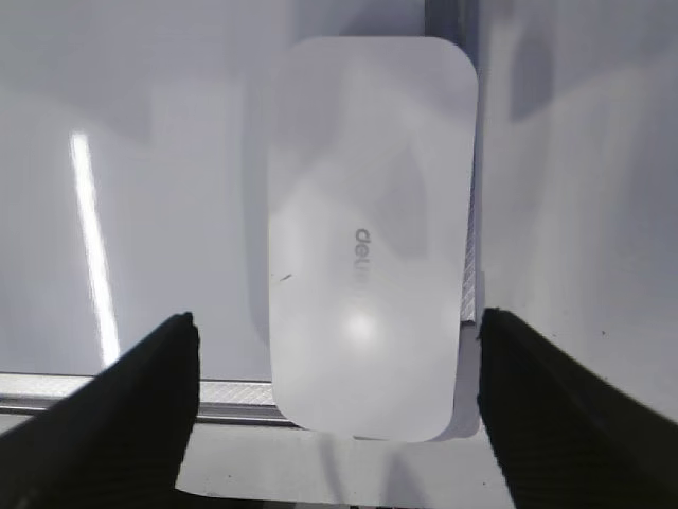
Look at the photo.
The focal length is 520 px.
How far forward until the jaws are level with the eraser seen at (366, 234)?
4.3 centimeters

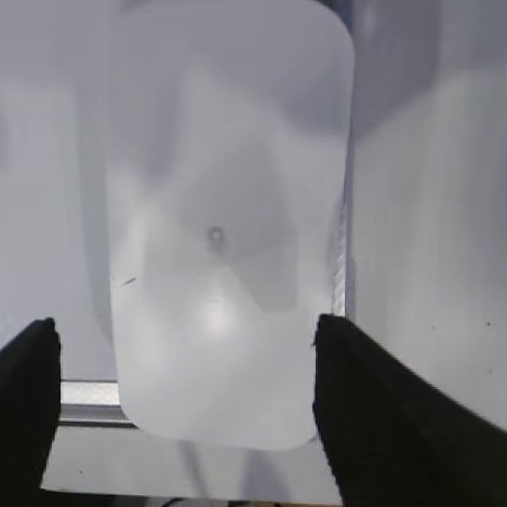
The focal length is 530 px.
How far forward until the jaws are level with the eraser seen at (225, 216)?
2.6 centimeters

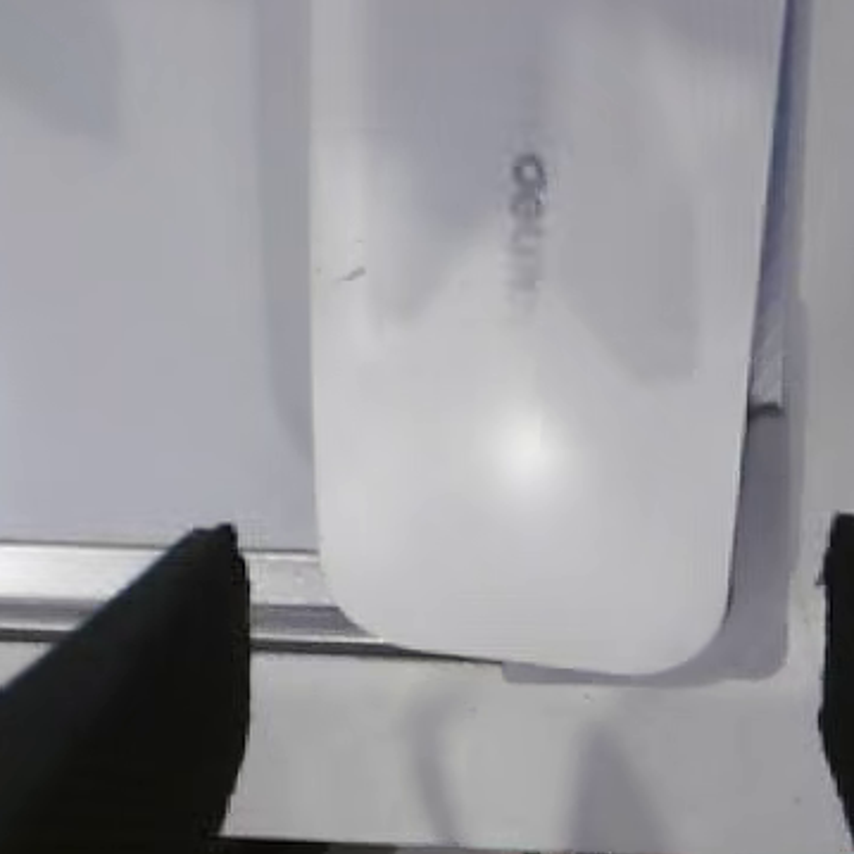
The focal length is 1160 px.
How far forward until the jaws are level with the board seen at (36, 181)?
9.8 centimeters

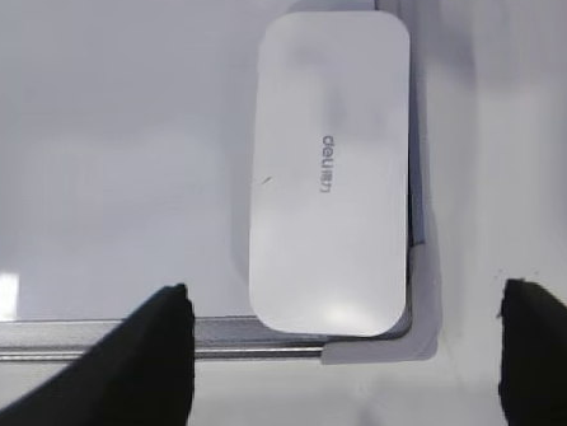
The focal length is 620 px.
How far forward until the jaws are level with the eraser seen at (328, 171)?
12.0 centimeters

